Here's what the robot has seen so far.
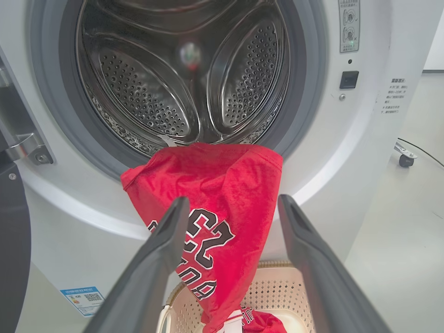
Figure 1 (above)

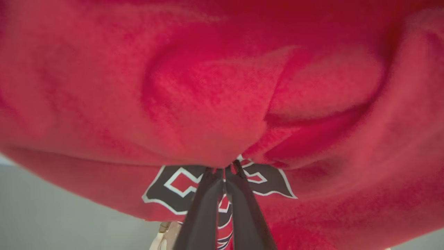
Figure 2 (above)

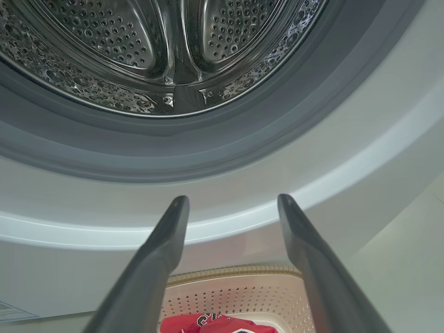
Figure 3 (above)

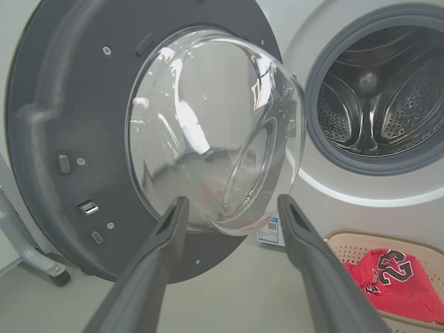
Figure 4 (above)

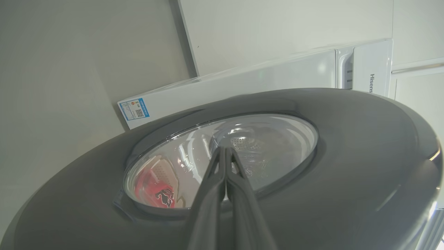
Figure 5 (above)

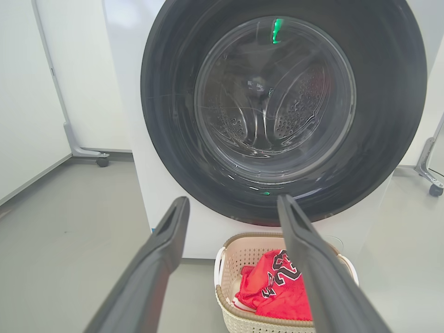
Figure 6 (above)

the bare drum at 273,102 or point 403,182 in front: the bare drum at 273,102
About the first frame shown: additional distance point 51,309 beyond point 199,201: 108 mm
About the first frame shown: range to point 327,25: 248 mm
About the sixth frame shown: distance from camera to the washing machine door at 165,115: 444 mm
